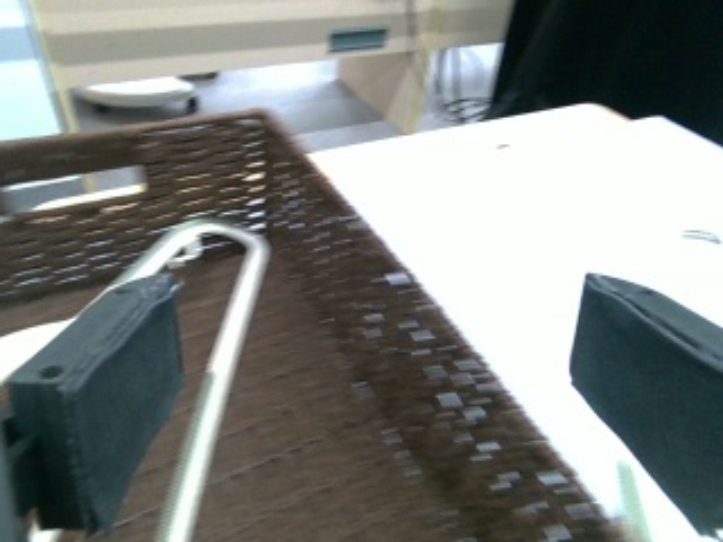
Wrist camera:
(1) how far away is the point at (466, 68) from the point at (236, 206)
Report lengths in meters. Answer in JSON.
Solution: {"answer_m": 1.841}
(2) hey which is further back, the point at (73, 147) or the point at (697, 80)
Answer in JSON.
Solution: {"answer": "point at (697, 80)"}
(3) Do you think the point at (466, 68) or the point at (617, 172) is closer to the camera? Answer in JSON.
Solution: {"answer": "point at (617, 172)"}
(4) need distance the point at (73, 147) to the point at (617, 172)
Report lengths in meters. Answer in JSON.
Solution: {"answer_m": 0.555}
